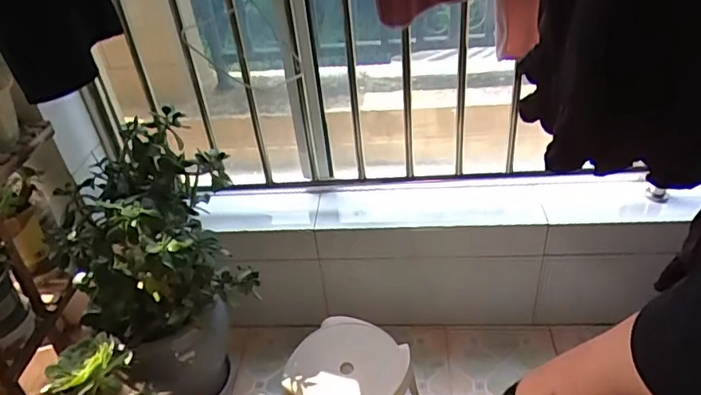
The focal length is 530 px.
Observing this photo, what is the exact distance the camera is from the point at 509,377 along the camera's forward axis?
1.410 m

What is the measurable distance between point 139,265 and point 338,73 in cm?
123.2

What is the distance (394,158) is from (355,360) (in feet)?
3.034

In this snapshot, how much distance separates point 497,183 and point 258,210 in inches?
25.08

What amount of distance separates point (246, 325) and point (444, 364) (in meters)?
0.586

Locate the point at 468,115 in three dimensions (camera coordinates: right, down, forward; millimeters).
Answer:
(364, -251, 1648)

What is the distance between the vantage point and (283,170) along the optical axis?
1.722 m

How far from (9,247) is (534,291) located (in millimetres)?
1257

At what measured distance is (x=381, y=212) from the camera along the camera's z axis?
57.23 inches

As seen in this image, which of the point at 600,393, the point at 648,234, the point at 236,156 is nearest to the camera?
the point at 600,393

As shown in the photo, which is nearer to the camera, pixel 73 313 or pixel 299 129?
pixel 299 129

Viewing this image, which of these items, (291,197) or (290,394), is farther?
(291,197)

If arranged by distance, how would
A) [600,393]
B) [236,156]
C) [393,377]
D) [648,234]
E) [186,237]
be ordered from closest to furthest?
1. [600,393]
2. [186,237]
3. [393,377]
4. [648,234]
5. [236,156]

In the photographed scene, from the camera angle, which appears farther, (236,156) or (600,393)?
(236,156)

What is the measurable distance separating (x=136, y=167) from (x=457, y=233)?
77.3cm

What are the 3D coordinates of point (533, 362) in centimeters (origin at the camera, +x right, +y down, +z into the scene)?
(49.1, 44.5, 143.2)

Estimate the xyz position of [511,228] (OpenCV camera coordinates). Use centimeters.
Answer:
(39.5, 7.7, 130.9)

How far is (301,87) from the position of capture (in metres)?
1.291

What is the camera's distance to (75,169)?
57.60 inches

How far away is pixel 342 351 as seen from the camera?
1.197m

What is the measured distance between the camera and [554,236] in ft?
4.306

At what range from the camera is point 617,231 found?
129.2 cm

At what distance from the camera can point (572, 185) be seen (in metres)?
1.347
